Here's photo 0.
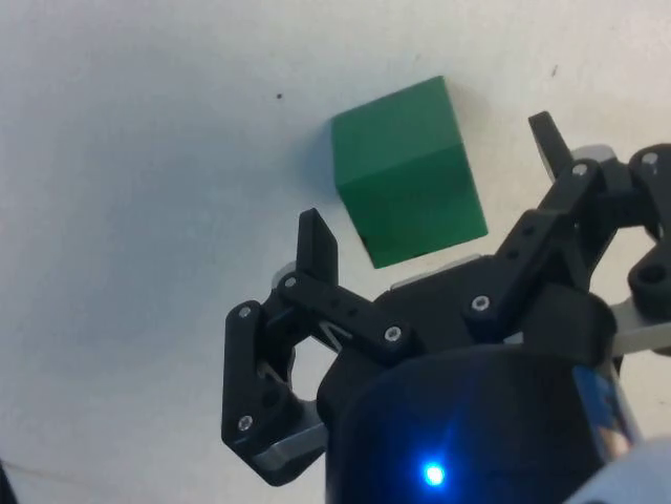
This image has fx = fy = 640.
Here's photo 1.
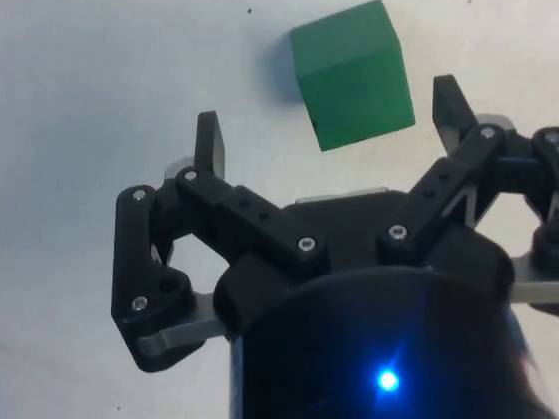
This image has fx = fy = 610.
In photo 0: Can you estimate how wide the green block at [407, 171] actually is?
I'd say 4.8 centimeters.
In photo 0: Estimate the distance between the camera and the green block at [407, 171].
Its depth is about 23.2 centimeters.
